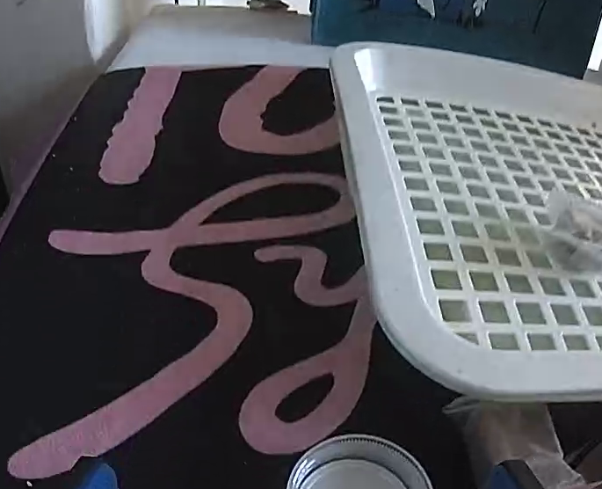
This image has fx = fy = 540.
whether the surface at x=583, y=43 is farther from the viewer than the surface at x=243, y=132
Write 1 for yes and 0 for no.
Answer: 1
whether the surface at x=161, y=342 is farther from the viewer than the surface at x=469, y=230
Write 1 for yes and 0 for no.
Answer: 0
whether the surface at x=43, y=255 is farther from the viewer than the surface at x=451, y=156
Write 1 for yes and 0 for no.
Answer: 0
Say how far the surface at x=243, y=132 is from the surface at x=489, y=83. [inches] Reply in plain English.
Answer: Roughly 6.5 inches.
